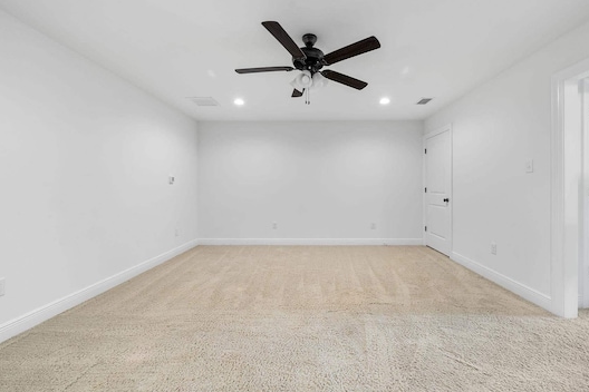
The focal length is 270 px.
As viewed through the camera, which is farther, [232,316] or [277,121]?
[277,121]

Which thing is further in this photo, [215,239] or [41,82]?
[215,239]

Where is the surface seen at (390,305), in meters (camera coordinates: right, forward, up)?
(0.91, 2.53, -1.03)

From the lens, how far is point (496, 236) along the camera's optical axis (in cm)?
305

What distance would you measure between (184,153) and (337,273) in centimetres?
331

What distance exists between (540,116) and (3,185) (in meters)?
4.47

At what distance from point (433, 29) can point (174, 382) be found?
304 cm

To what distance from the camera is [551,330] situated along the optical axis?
2.01 m

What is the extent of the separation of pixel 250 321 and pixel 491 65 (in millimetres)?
3442

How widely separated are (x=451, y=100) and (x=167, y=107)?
170 inches

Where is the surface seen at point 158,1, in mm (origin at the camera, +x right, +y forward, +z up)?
(-924, 1929, 1343)

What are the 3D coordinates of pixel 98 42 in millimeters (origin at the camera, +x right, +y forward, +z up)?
(-1721, 2519, 1361)

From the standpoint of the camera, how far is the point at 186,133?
4.97 metres

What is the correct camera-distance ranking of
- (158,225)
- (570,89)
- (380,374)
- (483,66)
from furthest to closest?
1. (158,225)
2. (483,66)
3. (570,89)
4. (380,374)

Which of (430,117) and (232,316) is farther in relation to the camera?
(430,117)

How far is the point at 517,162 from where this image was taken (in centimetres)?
272

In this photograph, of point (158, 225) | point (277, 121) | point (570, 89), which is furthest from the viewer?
point (277, 121)

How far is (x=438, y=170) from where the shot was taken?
453 centimetres

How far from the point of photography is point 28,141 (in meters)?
2.30

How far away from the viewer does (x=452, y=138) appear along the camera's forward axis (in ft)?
13.2

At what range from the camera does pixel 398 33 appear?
2209mm

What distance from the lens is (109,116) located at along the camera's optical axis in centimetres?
317

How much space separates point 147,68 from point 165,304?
8.06 ft
